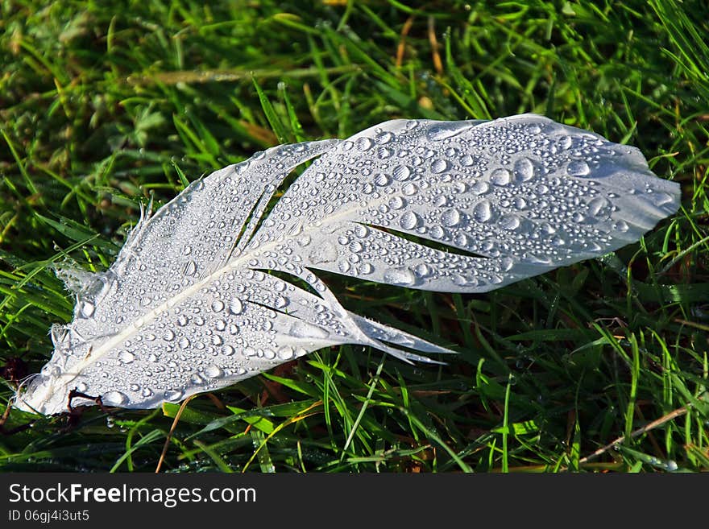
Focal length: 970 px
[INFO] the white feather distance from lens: 5.9 inches.
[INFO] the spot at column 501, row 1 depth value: 7.7 inches.
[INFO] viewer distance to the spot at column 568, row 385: 6.3 inches.
